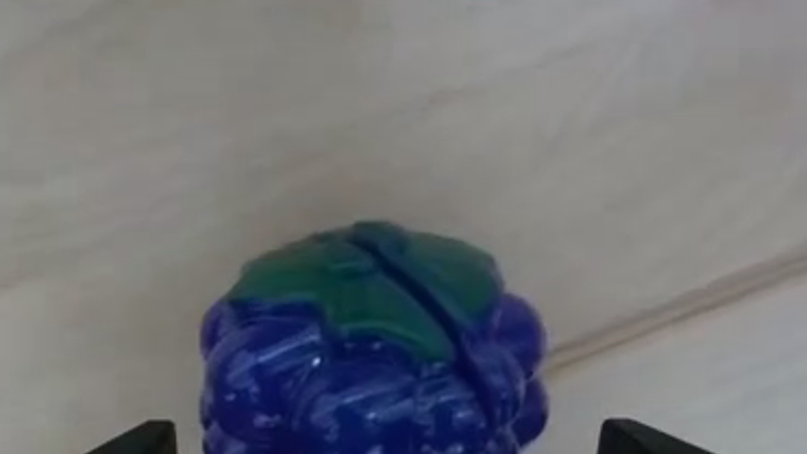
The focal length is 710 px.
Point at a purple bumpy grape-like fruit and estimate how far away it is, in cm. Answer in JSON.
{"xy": [375, 396], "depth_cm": 8.1}
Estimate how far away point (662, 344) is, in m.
0.128
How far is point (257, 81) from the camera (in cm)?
11.8
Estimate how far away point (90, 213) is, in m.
0.121
